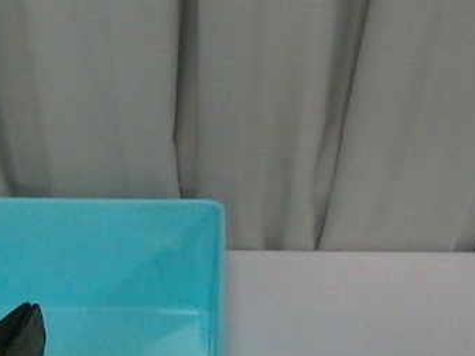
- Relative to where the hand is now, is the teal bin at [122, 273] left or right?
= left
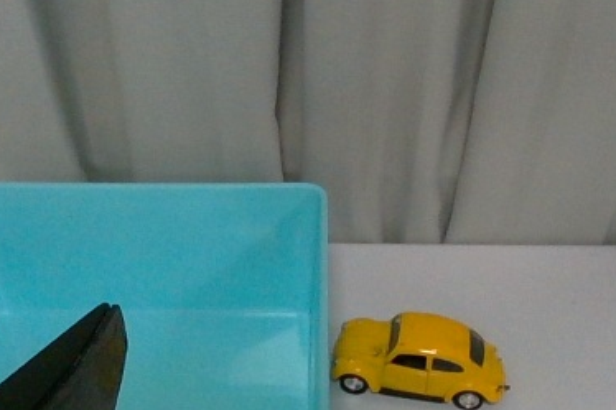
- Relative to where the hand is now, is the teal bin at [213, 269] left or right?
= left
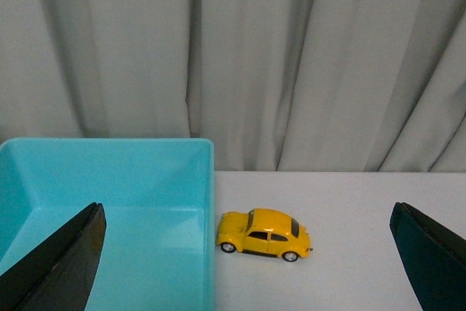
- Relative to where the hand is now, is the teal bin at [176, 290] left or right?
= left
